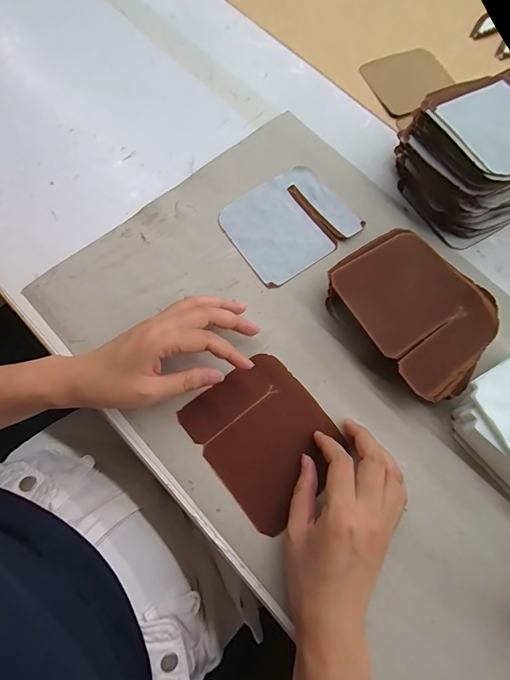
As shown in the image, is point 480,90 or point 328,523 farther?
point 480,90

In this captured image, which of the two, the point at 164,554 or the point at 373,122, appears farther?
the point at 373,122

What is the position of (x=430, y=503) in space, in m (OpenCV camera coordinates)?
(0.154, 0.143, 0.331)

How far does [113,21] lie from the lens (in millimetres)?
483

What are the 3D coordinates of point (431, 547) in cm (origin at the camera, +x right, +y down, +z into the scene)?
(15.0, 17.7, 32.1)

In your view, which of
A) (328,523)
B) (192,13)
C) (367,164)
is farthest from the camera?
(192,13)

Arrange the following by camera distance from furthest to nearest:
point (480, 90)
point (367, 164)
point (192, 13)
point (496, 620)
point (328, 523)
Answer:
1. point (192, 13)
2. point (367, 164)
3. point (480, 90)
4. point (496, 620)
5. point (328, 523)

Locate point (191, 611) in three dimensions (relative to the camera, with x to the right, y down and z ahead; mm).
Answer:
(-63, 269, 374)

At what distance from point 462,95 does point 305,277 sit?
22.7 cm

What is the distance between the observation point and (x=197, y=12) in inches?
19.56

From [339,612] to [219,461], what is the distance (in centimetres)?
13.9

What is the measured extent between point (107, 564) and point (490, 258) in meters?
0.49

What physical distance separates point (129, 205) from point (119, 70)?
0.20 metres

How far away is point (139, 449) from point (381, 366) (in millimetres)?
235

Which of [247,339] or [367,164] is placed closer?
[247,339]

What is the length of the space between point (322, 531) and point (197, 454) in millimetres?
121

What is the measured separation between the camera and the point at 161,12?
1.621 feet

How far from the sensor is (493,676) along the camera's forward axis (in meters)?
0.29

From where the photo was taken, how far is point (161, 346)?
29.5 centimetres

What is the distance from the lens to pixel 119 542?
0.36 m

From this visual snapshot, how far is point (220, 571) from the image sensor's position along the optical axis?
0.43m

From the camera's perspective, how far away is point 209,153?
429 mm

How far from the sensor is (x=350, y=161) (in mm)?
443
